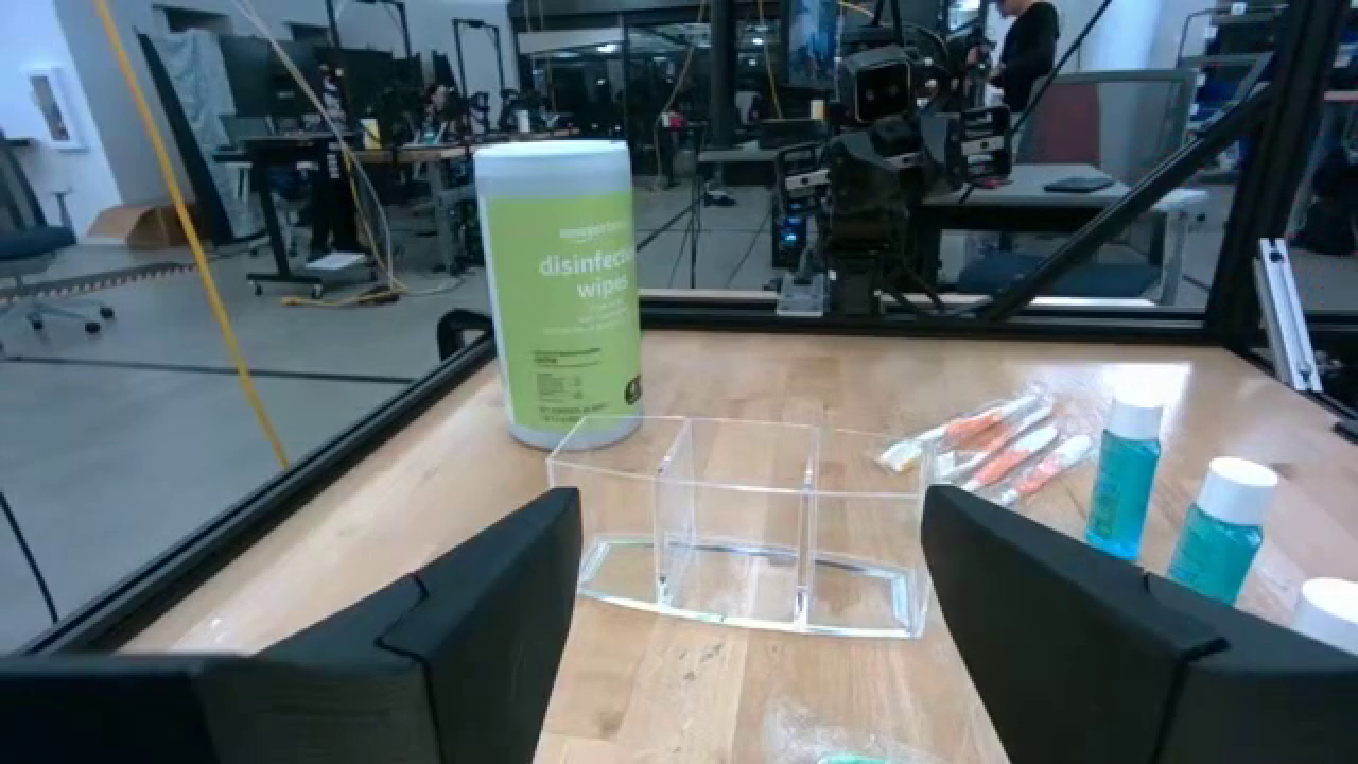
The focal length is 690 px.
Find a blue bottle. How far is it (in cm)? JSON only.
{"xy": [1129, 453], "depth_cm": 32.4}
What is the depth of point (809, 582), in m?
0.37
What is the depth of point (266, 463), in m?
2.11
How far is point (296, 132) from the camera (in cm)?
371.1
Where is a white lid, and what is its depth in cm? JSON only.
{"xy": [1233, 499], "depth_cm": 26.8}
